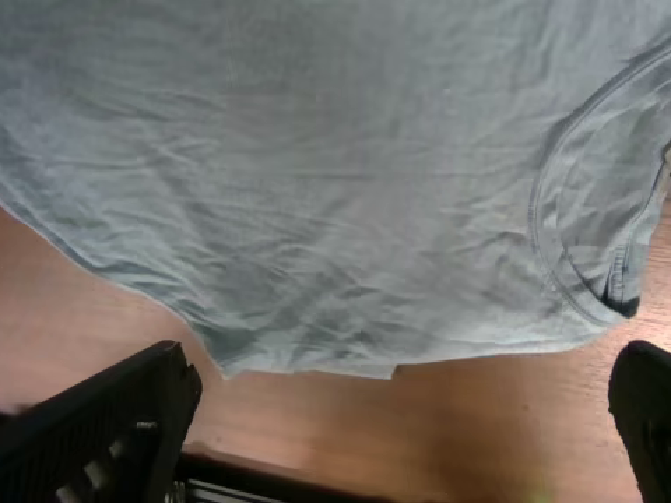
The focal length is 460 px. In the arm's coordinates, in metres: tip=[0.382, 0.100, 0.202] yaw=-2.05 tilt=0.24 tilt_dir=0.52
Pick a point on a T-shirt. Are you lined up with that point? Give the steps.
T-shirt: pixel (366, 175)
Going straight down, the gripper lands at: (471, 208)
Gap right in the image ≈ -0.071 m
Gap up in the image ≈ 0.019 m
Image right, in the arm's axes = (cos(yaw), sin(yaw)) = (cos(-2.05), sin(-2.05)) = (-0.461, -0.887)
Image up, in the arm's axes = (-sin(yaw), cos(yaw)) = (0.887, -0.461)
Move = gap right × image right + gap up × image up = -0.071 × (-0.461, -0.887) + 0.019 × (0.887, -0.461) = (0.050, 0.054) m
Goal = tip + move = (0.382, 0.100) + (0.050, 0.054) = (0.432, 0.154) m
Distance to move = √(0.050² + 0.054²) = 0.074 m
Lined up (within 0.02 m)? 0.074 ≥ 0.02, so no
